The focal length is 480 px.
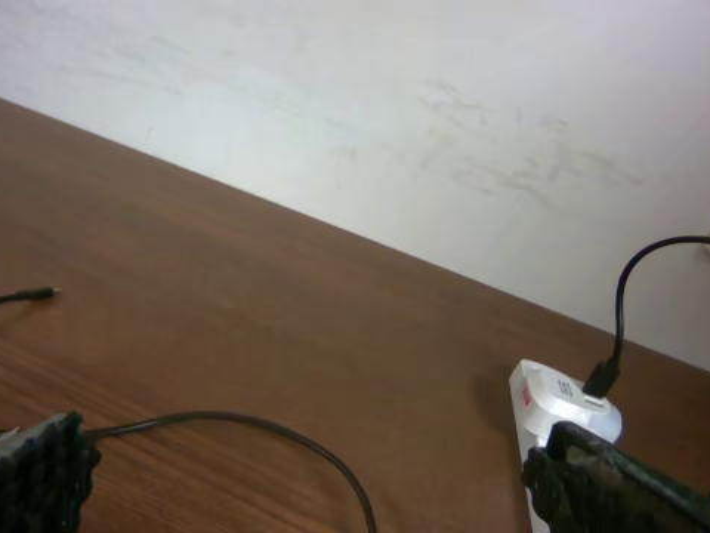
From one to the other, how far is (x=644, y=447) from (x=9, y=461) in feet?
1.67

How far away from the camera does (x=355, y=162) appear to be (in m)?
0.60

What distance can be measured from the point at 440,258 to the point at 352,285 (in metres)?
0.16

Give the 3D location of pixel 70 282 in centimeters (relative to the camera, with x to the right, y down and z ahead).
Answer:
(-22.7, 1.2, 36.4)

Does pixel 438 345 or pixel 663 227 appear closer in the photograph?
pixel 438 345

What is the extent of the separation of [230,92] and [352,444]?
451mm

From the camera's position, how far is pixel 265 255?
1.673 ft

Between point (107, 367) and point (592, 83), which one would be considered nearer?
point (107, 367)

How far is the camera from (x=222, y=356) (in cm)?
35.5

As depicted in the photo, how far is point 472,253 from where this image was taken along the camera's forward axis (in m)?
0.62

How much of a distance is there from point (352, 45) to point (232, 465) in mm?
457

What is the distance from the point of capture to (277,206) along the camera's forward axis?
630 mm

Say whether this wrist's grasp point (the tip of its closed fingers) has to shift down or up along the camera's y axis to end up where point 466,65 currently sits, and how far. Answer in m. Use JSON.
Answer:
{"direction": "up", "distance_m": 0.254}

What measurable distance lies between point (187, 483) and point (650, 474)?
0.25 m

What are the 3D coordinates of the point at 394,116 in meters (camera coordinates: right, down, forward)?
(0.045, -0.176, 0.568)

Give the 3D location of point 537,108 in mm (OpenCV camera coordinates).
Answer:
(200, -173, 541)

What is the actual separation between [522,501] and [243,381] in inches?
8.31

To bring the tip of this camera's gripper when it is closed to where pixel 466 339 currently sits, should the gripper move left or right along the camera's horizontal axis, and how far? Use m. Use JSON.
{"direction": "right", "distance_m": 0.121}

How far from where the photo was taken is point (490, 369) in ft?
1.55

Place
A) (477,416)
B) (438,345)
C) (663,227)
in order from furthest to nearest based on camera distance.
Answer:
1. (663,227)
2. (438,345)
3. (477,416)

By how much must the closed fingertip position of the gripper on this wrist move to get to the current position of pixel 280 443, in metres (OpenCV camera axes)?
(-0.041, 0.079, 0.211)

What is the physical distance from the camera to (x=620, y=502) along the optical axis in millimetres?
74

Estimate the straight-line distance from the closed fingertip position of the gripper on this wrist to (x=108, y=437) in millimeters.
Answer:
226

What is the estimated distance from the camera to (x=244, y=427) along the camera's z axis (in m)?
0.31

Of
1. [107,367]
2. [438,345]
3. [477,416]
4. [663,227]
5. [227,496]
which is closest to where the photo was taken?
[227,496]

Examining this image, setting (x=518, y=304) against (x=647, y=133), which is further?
(x=518, y=304)

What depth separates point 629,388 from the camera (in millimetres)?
534
